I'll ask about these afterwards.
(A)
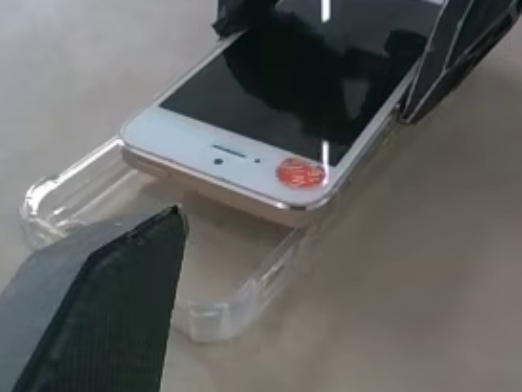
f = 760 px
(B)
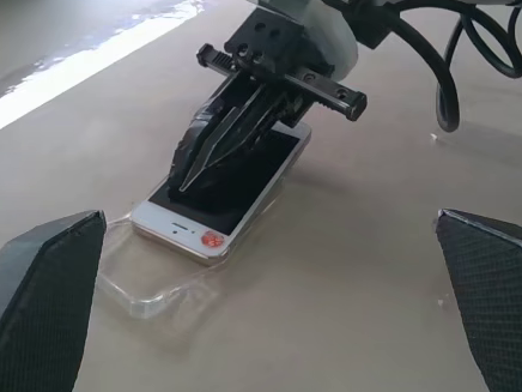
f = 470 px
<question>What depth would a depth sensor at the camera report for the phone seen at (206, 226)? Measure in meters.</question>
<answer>It's about 0.248 meters away.</answer>
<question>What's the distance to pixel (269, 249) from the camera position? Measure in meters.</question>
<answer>That's 0.252 meters.</answer>
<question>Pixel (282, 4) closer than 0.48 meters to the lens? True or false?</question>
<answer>True.</answer>
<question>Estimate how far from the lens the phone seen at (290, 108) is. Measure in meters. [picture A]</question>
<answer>Around 0.202 meters.</answer>
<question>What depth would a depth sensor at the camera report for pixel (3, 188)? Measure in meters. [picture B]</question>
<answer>I'd estimate 0.271 meters.</answer>
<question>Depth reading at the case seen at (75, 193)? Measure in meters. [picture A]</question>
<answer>Close to 0.200 meters.</answer>
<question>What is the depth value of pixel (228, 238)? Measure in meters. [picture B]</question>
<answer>About 0.244 meters.</answer>
